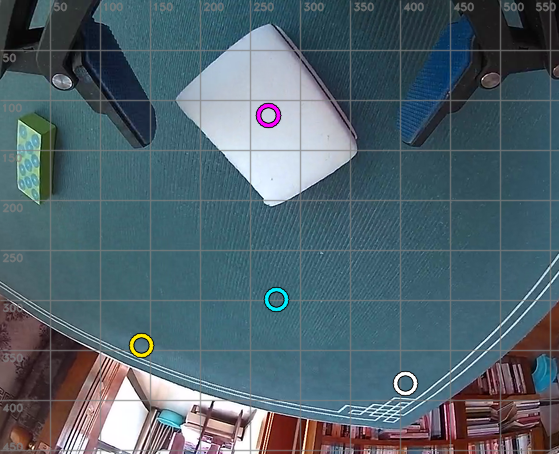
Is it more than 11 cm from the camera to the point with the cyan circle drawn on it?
yes

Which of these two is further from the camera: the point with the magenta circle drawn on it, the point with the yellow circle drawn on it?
the point with the yellow circle drawn on it

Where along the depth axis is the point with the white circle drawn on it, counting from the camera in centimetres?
approximately 23.9 cm

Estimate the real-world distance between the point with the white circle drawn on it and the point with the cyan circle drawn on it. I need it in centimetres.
approximately 16.7 cm

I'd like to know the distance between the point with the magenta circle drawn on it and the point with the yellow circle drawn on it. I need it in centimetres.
approximately 27.7 cm

